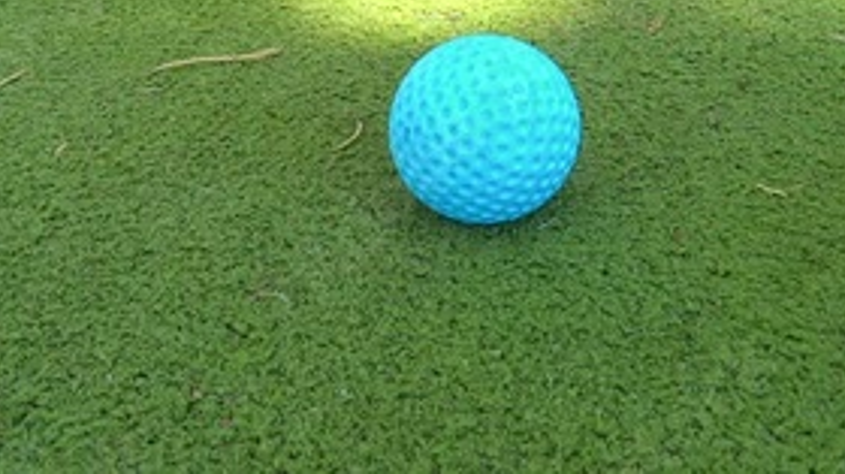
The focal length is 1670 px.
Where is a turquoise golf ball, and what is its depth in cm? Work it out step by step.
Pixel: (484, 128)
Edge pixels: (390, 152), (577, 107)
Apparent size = sqrt((577 - 390)^2 + (152 - 107)^2) = 192 px
Actual size: about 4.3 cm
Distance from the camera = focal length * actual size / apparent size = 1670 * 4.3 / 192 = 37.4 cm
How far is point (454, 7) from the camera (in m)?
0.461
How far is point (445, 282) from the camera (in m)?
0.368
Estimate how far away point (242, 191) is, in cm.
39.4
